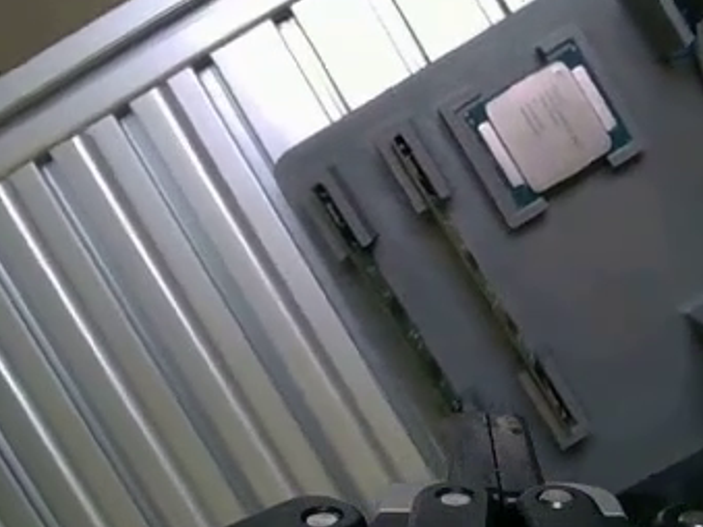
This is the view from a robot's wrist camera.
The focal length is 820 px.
viewer distance to point (648, 154) (meters) ... 0.33
the grey holder @ (631, 303) depth value (meters) ... 0.33
point (280, 144) camera range (meters) ... 0.35
point (631, 104) camera depth (meters) ... 0.32
sensor-to-point (392, 397) distance (meters) ... 0.36
